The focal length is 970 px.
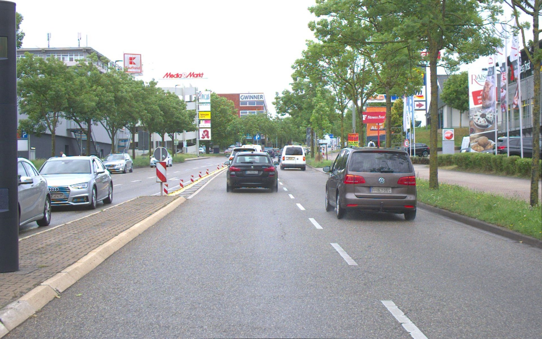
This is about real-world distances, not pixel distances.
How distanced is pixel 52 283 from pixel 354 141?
49.9m

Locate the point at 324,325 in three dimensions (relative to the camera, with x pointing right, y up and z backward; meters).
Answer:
(0.48, -1.39, -8.48)

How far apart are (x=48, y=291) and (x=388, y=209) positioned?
11.5 m

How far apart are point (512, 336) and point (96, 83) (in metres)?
73.1

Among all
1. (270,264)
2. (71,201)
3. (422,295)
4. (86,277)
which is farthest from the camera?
(71,201)

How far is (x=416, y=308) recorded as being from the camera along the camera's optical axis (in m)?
9.44

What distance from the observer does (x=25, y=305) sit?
873 cm

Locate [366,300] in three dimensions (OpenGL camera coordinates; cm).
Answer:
(99, -136, -987)

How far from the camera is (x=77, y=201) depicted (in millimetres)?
24597

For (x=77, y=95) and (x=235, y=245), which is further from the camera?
(x=77, y=95)

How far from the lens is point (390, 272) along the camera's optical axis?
12.1 m

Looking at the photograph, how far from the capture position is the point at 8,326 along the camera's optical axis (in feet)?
25.9

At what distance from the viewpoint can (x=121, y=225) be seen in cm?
1765

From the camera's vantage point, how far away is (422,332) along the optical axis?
820 cm

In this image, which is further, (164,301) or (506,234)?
(506,234)

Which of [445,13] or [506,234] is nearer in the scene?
[506,234]

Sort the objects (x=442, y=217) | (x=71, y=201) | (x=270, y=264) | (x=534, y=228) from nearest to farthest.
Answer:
(x=270, y=264)
(x=534, y=228)
(x=442, y=217)
(x=71, y=201)

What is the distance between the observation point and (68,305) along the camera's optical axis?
950 centimetres

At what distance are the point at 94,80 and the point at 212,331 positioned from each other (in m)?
64.9

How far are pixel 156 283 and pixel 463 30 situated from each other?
827 inches

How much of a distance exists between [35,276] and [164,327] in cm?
297

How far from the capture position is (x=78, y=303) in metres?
9.54

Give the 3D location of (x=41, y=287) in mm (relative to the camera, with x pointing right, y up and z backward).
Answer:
(-2304, -1222, -9798)
